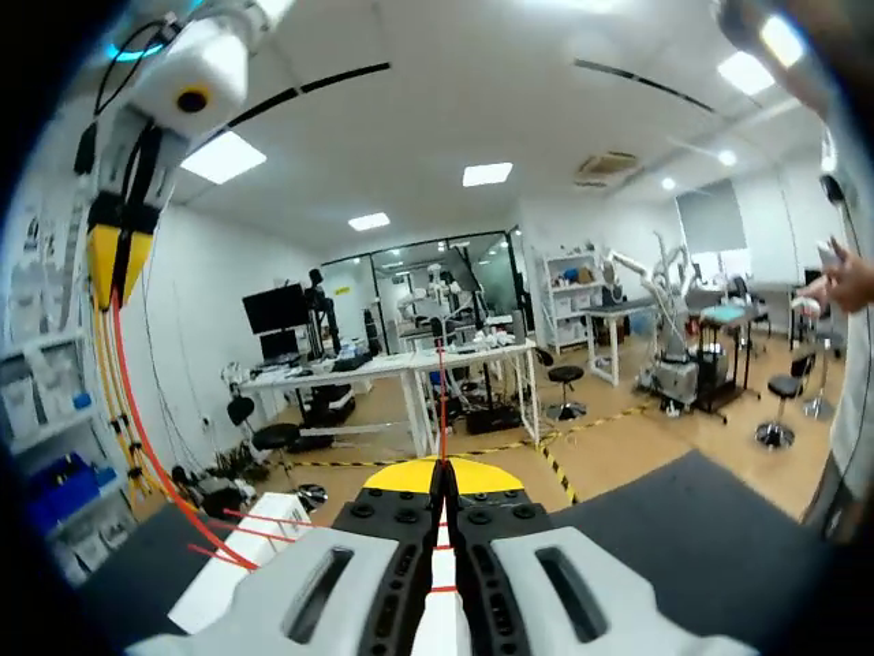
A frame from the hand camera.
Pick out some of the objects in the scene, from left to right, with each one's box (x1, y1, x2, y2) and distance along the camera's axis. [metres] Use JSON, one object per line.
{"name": "black office chair", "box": [227, 396, 300, 485], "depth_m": 1.390}
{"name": "white table", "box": [240, 353, 427, 456], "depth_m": 1.815}
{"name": "black computer monitor", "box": [243, 284, 309, 335], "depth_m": 2.135}
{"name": "black computer monitor", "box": [259, 329, 299, 361], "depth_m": 2.250}
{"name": "black computer monitor", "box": [445, 247, 482, 292], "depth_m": 2.048}
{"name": "black stool", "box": [546, 366, 587, 421], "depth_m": 2.151}
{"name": "white box", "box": [554, 297, 574, 317], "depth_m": 4.239}
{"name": "white table", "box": [584, 302, 657, 387], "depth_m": 2.390}

